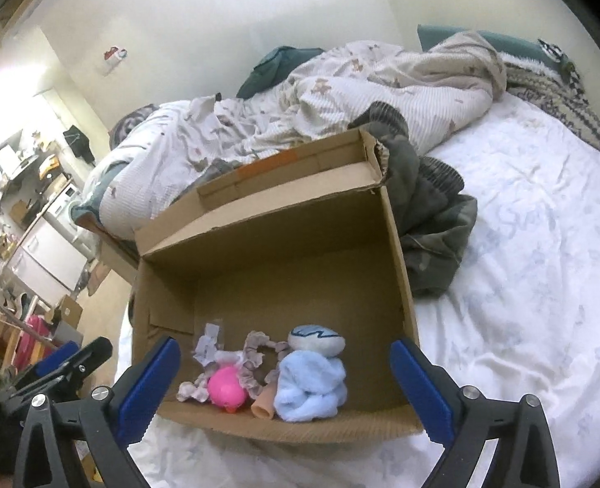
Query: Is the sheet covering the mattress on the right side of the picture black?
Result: No, the sheet is white.
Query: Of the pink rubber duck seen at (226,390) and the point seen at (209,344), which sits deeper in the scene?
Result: point seen at (209,344)
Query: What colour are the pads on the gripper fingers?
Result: The pads on the gripper fingers are dark blue.
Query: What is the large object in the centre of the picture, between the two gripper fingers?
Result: It is an open cardboard box.
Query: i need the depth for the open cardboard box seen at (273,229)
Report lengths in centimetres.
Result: 24.2
